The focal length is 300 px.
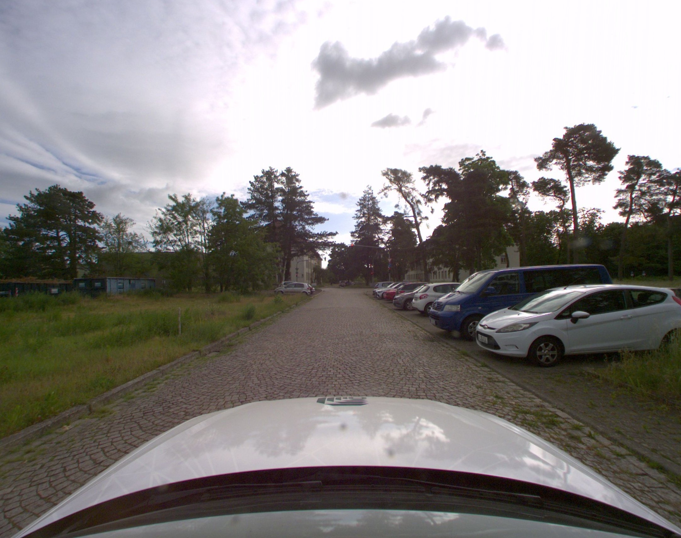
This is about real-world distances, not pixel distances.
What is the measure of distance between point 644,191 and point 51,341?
71.9 m

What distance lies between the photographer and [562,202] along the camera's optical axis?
52291mm

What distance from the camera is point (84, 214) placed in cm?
5910

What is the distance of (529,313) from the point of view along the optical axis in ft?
20.0

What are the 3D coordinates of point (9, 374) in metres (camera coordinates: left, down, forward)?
(5.27, 1.66, 4.73)

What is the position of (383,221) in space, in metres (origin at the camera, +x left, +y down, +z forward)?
(-10.29, -11.24, 73.81)

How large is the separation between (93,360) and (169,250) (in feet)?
82.5

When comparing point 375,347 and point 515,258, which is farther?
point 515,258

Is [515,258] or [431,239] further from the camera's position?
[515,258]

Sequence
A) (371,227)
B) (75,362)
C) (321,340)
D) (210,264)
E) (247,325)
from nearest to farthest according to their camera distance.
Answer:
(75,362) < (321,340) < (247,325) < (210,264) < (371,227)

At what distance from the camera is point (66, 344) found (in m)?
6.57

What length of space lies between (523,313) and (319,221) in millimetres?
47747

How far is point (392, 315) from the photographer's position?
1416cm

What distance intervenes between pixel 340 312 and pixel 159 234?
2224 centimetres

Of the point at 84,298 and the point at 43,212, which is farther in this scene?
the point at 43,212

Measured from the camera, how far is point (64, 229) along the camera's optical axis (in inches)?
2012

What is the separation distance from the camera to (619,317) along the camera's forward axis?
575 cm

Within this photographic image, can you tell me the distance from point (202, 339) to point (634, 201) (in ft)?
227

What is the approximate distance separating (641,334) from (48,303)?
74.0ft

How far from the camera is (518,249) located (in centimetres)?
8015

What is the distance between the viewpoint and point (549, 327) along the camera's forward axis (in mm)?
5680

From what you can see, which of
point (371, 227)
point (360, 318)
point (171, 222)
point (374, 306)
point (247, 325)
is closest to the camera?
point (247, 325)

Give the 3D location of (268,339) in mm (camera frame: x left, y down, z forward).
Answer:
(1996, 1934, 8299)
